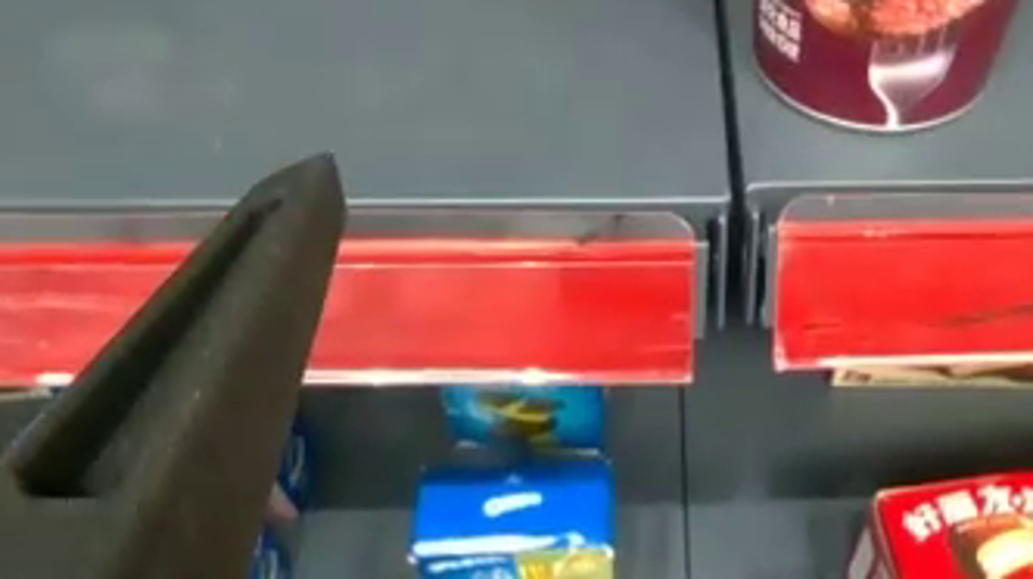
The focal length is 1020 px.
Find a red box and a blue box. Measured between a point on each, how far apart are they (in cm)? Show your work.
Red box: pixel (1006, 561), depth ≈ 47.0 cm
Blue box: pixel (518, 524), depth ≈ 45.6 cm
Difference across the image ≈ 22.6 cm
Depth difference = 47.0 − 45.6 = 1.4 cm
Distance = √(difference across the image² + depth difference²) = √(22.6² + 1.4²) = 22.6 cm
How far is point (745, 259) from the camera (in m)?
0.244
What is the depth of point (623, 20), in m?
0.280
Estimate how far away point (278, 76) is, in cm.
27.1
